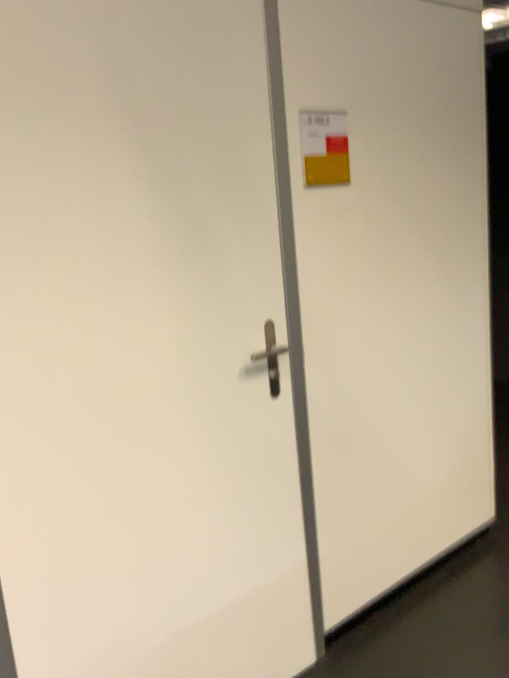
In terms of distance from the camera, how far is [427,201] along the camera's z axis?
101 inches

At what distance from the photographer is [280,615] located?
221 centimetres

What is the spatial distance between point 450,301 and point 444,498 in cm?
77

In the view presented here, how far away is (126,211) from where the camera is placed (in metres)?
1.73

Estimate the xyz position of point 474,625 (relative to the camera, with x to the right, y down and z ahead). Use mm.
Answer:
(735, 960, 2401)

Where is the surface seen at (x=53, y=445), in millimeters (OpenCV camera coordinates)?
(-457, 241, 1645)

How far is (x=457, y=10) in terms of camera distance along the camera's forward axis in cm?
259

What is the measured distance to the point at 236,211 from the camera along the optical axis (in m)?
1.96

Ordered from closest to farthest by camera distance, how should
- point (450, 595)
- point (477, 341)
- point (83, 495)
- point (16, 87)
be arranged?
point (16, 87) → point (83, 495) → point (450, 595) → point (477, 341)

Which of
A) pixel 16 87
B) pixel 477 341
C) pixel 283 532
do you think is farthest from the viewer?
pixel 477 341

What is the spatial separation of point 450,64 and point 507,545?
6.18 ft

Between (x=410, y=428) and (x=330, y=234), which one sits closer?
(x=330, y=234)

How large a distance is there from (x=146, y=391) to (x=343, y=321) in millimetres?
766

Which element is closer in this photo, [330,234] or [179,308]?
[179,308]

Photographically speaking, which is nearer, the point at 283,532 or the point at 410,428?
the point at 283,532

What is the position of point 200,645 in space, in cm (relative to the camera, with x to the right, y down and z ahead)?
(-15, 85, 199)

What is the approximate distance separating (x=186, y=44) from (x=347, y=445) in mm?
1306

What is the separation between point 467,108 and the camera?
2696mm

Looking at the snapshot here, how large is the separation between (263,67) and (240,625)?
1581mm

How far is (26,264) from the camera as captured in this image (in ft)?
5.14

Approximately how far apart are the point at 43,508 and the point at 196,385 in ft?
1.64

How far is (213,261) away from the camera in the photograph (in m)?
1.92

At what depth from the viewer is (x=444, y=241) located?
2668 millimetres
